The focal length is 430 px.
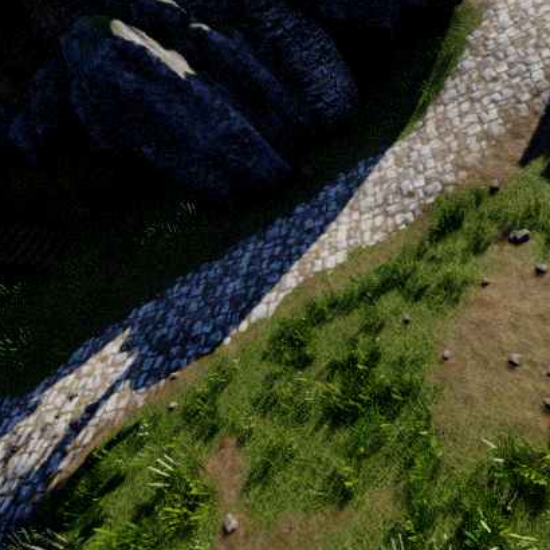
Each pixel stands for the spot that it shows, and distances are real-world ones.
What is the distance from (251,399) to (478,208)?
6202mm

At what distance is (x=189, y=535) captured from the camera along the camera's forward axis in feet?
24.7

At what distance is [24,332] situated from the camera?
1406cm

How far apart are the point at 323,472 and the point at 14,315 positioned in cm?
1204

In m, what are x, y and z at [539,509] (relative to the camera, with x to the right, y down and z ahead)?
(3.34, 2.90, 5.40)

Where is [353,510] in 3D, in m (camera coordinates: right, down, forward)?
(1.18, 3.39, 6.55)

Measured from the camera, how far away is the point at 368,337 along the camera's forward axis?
8323 millimetres

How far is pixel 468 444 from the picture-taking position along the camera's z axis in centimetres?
631

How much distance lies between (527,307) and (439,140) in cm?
530

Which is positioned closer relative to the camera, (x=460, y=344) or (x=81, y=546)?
(x=460, y=344)

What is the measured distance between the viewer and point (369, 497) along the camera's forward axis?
258 inches

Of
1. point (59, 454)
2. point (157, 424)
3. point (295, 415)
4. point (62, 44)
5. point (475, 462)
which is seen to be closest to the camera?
point (475, 462)

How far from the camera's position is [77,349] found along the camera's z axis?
12574 mm

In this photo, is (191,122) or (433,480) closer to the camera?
(433,480)

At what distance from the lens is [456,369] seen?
708cm

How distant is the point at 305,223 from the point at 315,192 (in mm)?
1325

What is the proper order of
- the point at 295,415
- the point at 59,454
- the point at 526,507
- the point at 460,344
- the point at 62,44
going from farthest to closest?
the point at 62,44, the point at 59,454, the point at 295,415, the point at 460,344, the point at 526,507

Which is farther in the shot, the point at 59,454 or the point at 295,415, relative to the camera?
the point at 59,454

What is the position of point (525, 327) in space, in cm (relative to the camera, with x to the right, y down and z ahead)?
(421, 87, 695)

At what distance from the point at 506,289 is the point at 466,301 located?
74 cm

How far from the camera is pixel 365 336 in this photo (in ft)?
27.5

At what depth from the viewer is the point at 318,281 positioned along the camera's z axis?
392 inches

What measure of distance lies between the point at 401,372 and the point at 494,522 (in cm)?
249
